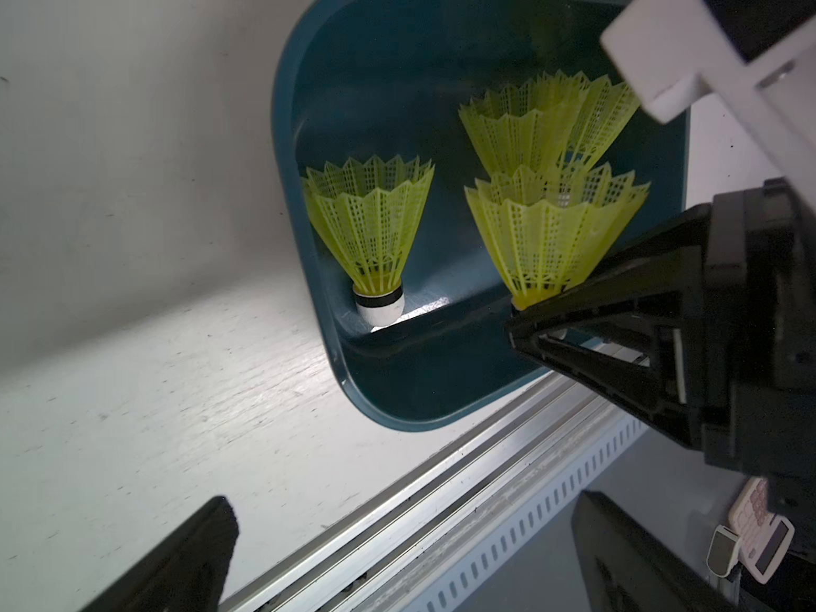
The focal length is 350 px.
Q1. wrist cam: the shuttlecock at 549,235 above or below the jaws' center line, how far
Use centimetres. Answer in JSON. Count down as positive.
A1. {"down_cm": -5.0}

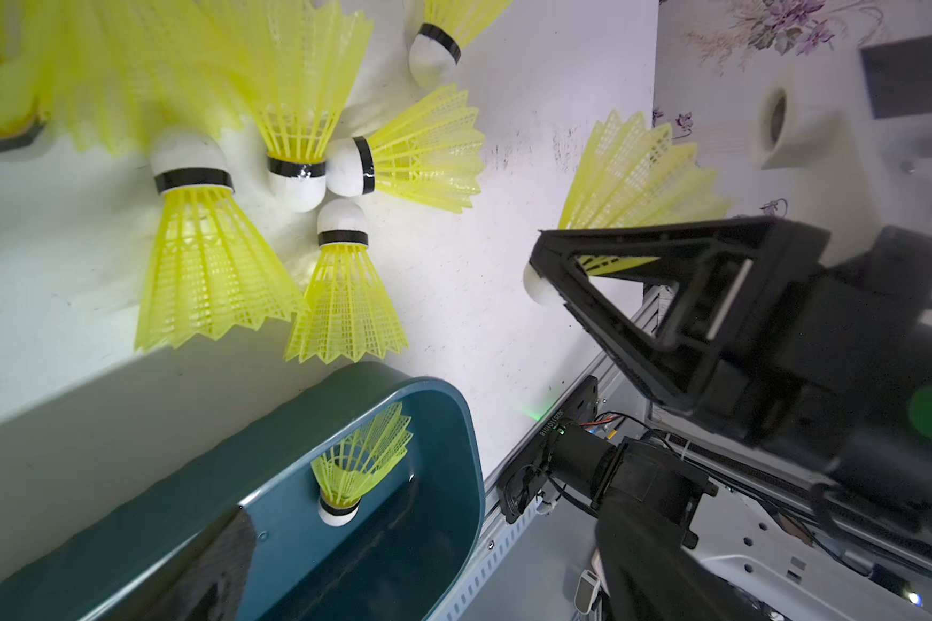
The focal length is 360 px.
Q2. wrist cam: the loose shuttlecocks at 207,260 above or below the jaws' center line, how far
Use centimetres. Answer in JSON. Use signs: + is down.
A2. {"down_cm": -4.6}

